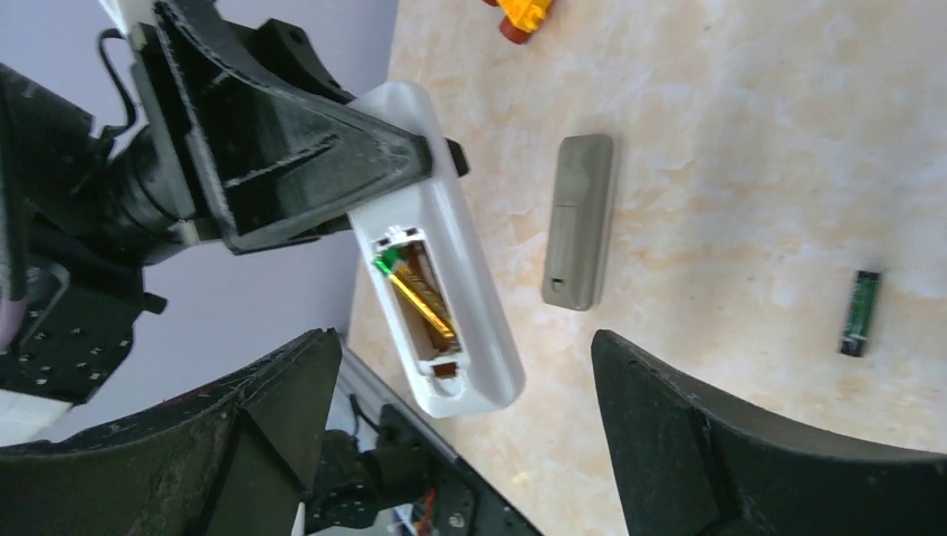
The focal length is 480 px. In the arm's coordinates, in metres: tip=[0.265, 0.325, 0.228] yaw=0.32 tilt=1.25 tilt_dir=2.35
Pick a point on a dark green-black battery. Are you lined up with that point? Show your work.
Dark green-black battery: at (853, 345)
Where the gripper would land if lowered vertically: (759, 341)
Error right in the image ~ 0.046 m
Error up in the image ~ -0.002 m
Image right, in the arm's axes = (cos(yaw), sin(yaw)) = (cos(0.32), sin(0.32)) = (0.949, 0.315)
Image up, in the arm's axes = (-sin(yaw), cos(yaw)) = (-0.315, 0.949)
Move = error right * image right + error up * image up = 0.046 * (0.949, 0.315) + (-0.002) * (-0.315, 0.949) = (0.044, 0.013) m
Target = tip + move = (0.265, 0.325) + (0.044, 0.013) = (0.309, 0.338) m
Distance to move = sqrt(0.044**2 + 0.013**2) = 0.046 m
Lined up (within 0.02 m)? 0.046 >= 0.02, so no
